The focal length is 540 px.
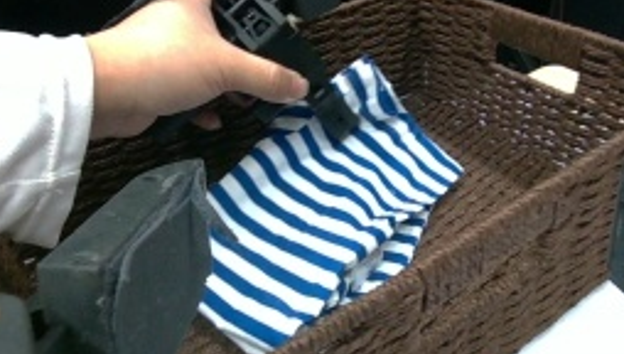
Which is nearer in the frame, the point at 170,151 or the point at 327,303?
the point at 327,303

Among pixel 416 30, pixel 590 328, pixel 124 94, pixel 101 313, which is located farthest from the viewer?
pixel 416 30

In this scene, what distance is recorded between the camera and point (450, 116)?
48.8 centimetres

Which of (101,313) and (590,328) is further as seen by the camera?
(590,328)

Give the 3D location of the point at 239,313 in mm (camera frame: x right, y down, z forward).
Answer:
(-43, 83, 333)

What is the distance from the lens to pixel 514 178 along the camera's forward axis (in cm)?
40.9

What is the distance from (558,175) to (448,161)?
0.583ft

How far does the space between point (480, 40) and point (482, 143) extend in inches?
3.45

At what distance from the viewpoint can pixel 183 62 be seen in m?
0.28

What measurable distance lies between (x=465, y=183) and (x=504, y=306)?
165 millimetres

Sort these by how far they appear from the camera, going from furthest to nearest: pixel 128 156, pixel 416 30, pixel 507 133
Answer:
pixel 416 30
pixel 507 133
pixel 128 156

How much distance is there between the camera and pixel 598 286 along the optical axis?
1.045 ft

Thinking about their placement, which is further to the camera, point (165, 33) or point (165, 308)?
point (165, 33)

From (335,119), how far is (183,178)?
29.3 centimetres

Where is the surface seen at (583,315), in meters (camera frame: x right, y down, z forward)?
(0.165, 0.084, 0.311)

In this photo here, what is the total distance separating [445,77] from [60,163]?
0.34 metres

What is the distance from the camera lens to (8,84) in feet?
0.78

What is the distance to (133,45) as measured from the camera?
0.27m

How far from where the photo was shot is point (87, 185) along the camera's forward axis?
0.39 m

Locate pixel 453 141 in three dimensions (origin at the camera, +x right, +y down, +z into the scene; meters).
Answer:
(0.124, -0.031, 0.456)

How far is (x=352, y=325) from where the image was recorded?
0.629 ft

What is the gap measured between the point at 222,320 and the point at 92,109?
15.1 centimetres

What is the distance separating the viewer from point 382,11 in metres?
0.46
